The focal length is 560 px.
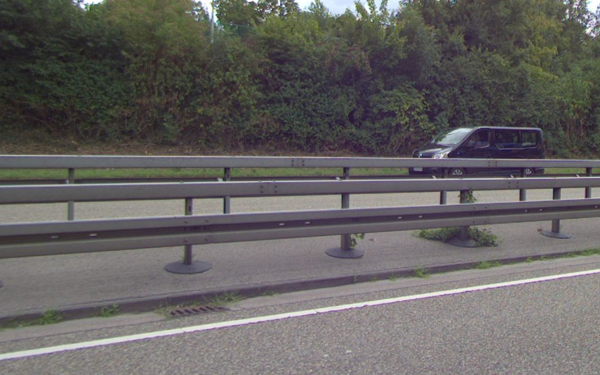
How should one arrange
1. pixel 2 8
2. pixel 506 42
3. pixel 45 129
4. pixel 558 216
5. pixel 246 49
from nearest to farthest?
pixel 558 216 < pixel 2 8 < pixel 45 129 < pixel 246 49 < pixel 506 42

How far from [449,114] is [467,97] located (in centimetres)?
135

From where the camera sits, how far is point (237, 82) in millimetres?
24077

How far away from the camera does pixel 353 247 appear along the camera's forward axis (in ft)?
23.8

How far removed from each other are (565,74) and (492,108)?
8243 mm

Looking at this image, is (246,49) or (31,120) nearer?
(31,120)

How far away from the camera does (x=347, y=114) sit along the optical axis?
95.4 feet

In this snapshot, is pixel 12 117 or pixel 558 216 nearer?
pixel 558 216

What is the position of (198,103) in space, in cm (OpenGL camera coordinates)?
(-410, 338, -2363)

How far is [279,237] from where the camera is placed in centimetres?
774

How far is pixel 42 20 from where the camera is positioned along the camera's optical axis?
21206 millimetres

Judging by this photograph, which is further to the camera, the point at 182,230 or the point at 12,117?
the point at 12,117

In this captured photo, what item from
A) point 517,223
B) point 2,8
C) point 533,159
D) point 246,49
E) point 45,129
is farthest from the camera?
point 246,49

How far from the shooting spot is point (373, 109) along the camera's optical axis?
26.9m

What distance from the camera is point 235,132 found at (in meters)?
24.2

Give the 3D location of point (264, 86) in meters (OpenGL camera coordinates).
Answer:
(-1.57, 4.46, -25.72)

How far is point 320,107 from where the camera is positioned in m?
25.5

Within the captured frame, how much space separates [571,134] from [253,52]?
2094cm

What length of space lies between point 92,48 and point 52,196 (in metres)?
18.1

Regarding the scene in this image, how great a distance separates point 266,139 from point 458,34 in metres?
12.8

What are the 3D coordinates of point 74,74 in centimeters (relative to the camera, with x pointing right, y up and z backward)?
(-828, 406, -2191)

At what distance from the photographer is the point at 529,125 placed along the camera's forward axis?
31.7m

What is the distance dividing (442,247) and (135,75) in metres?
18.2
